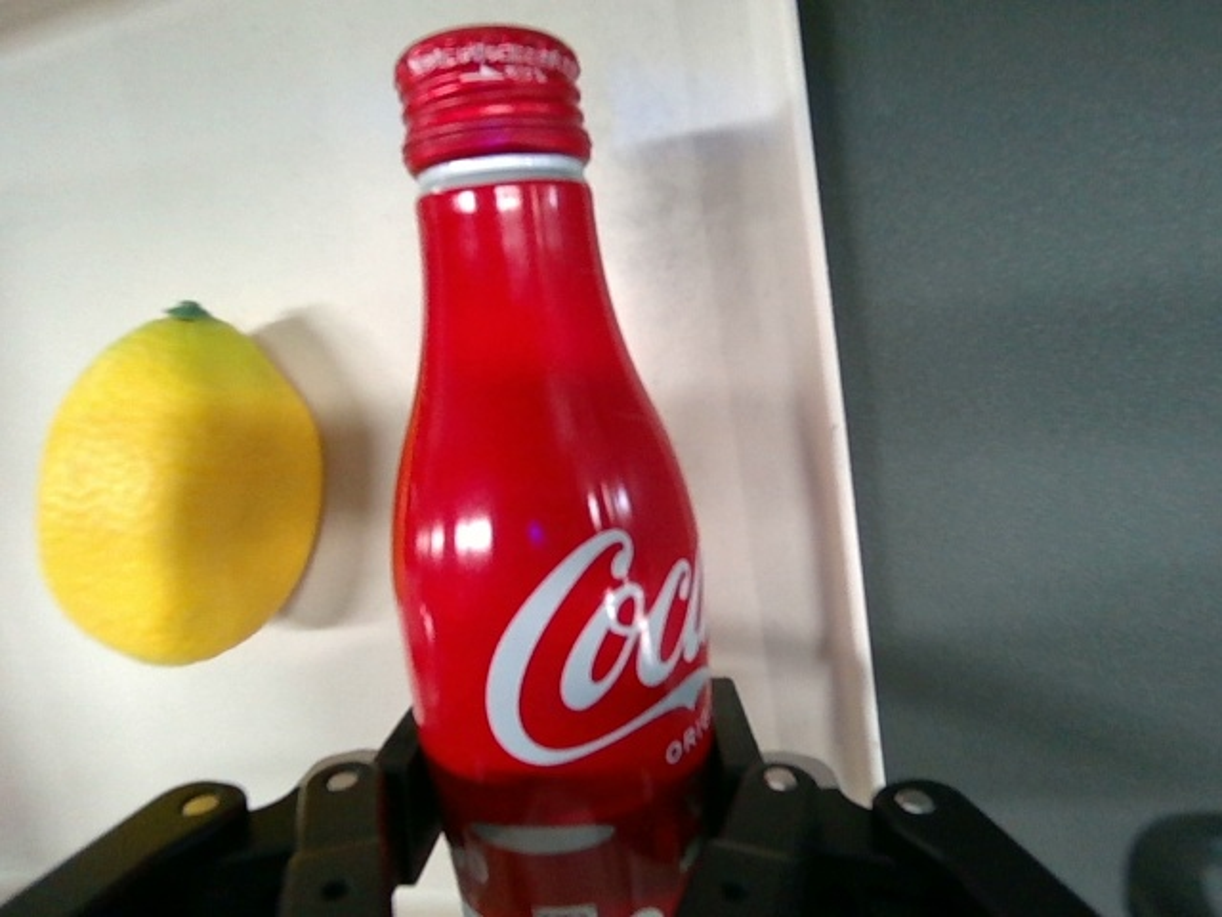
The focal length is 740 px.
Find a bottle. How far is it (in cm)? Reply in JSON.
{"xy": [545, 516], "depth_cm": 10.3}
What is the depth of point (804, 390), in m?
0.172
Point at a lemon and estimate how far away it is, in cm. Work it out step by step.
Position in the image: (174, 488)
Edges: (62, 610), (291, 382)
Apparent span = √((291 − 62)² + (610 − 382)²) = 323 px
Real span ≈ 7.0 cm
Depth = focal length × real span ÷ apparent span = 740 × 7.0 ÷ 323 = 16.0 cm
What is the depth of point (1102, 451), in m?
0.159
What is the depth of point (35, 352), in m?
0.221
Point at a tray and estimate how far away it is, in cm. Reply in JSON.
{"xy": [249, 172], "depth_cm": 19.5}
